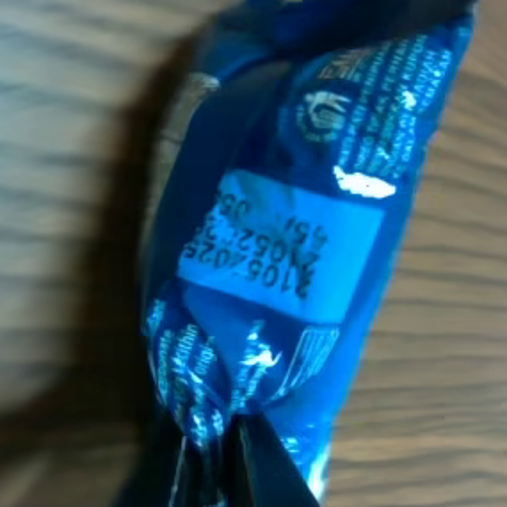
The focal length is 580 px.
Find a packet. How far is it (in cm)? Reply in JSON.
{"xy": [301, 123], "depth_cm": 8.3}
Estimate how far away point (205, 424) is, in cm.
8.1
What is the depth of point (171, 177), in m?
0.093
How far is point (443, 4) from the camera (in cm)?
8.9
